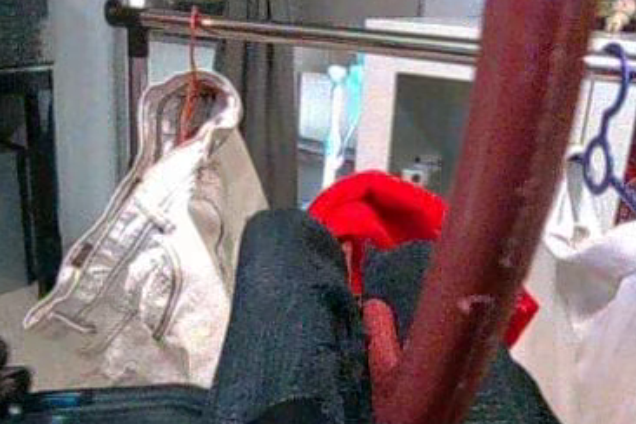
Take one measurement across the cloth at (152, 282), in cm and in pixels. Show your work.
Actual size ~ 28.4 cm
Opposite edges: (104, 374), (237, 126)
Apparent size = sqrt((237 - 104)**2 + (374 - 126)**2) = 281 px
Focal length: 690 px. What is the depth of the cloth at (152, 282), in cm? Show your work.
Distance = focal length * actual size / apparent size = 690 * 28.4 / 281 = 69.7 cm
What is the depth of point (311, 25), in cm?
61.9
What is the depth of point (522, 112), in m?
0.052
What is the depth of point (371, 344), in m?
0.071
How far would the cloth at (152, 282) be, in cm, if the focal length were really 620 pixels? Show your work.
Distance = focal length * actual size / apparent size = 620 * 28.4 / 281 = 62.7 cm
